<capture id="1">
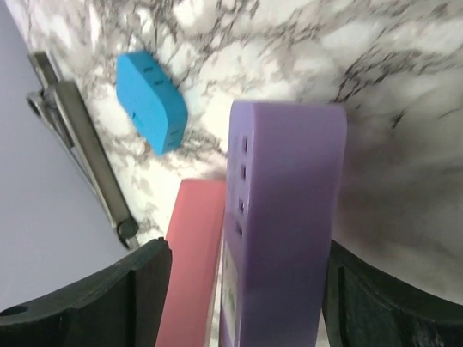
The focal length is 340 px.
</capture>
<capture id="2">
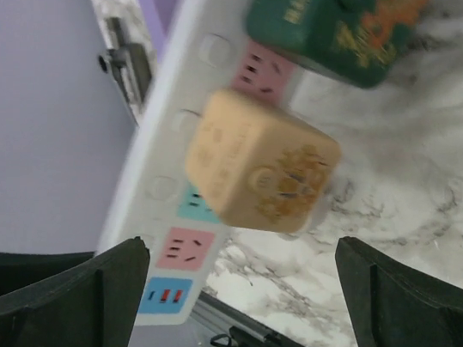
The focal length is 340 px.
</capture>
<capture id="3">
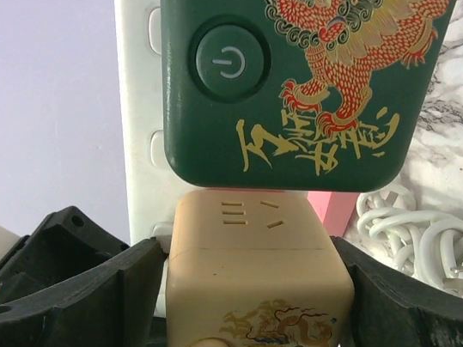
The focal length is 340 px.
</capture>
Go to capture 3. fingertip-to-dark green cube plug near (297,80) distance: 8.5 centimeters
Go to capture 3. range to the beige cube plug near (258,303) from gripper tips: 5.6 centimeters
